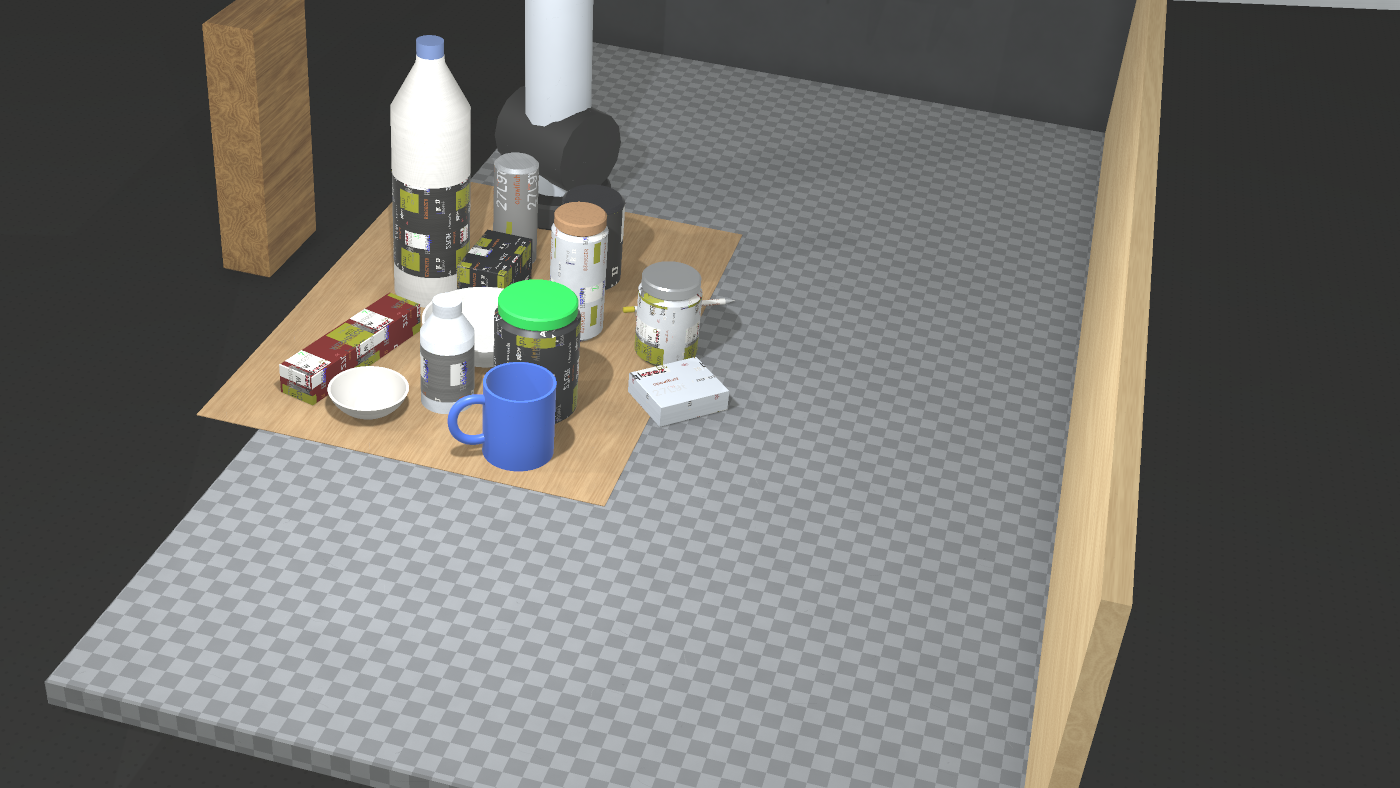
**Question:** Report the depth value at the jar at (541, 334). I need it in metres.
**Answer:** 1.71m

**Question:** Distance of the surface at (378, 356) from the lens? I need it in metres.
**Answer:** 1.85m

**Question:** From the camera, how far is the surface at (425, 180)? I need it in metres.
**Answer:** 1.86m

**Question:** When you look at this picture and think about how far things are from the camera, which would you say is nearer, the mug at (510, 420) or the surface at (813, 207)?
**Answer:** the mug at (510, 420)

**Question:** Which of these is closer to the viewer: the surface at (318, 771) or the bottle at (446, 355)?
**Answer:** the surface at (318, 771)

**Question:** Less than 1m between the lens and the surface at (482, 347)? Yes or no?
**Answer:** no

